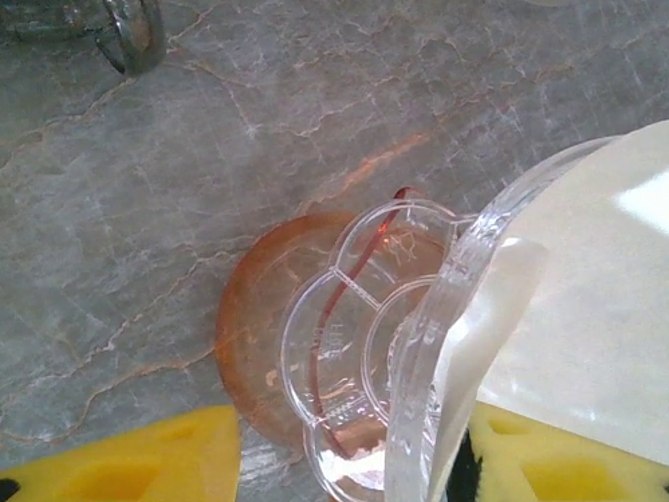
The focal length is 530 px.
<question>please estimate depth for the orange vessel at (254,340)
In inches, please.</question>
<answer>Around 9.2 in</answer>
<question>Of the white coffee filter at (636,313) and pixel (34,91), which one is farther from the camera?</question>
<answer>Pixel (34,91)</answer>
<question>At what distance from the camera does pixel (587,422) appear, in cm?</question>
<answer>Around 12.6 cm</answer>
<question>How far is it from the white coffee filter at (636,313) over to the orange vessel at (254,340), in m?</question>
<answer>Around 0.156 m</answer>
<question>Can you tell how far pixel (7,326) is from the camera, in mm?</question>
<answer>Around 200 mm</answer>
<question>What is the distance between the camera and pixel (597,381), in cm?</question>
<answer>Around 12.4 cm</answer>
